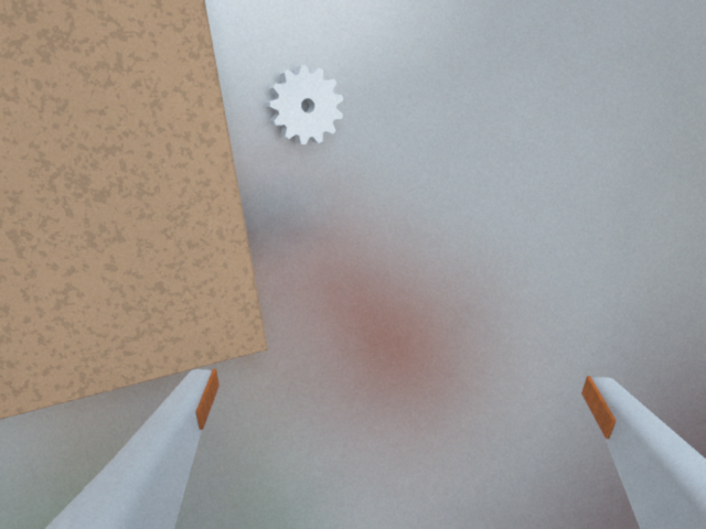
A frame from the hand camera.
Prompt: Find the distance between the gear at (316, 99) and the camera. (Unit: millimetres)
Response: Roughly 183 millimetres.

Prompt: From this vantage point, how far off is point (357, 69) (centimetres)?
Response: Looks like 19.4 centimetres.

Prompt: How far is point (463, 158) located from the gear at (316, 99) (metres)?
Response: Around 0.077 metres, point to point.

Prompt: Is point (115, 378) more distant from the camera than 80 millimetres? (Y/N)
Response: Y

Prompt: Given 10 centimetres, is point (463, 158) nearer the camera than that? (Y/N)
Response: N

